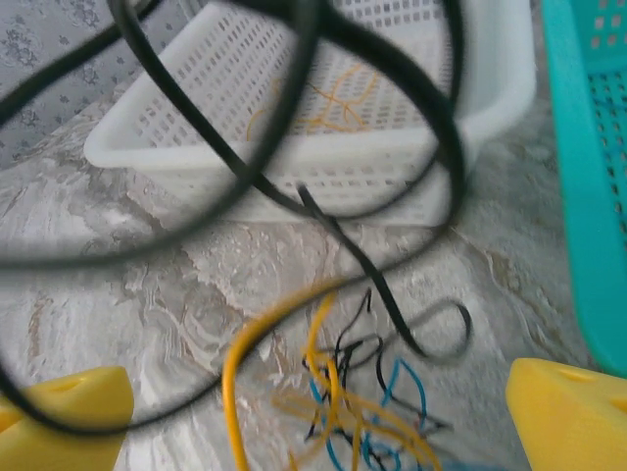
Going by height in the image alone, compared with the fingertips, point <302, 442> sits lower.
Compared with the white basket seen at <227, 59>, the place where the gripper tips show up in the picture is lower.
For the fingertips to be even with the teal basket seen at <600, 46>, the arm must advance 26.5 cm.
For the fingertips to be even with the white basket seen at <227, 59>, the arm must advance 32.8 cm.
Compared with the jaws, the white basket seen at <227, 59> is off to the left.
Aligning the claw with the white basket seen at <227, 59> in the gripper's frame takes 8.2 cm to the left and 6.9 cm up.
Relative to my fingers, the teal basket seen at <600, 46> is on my right.
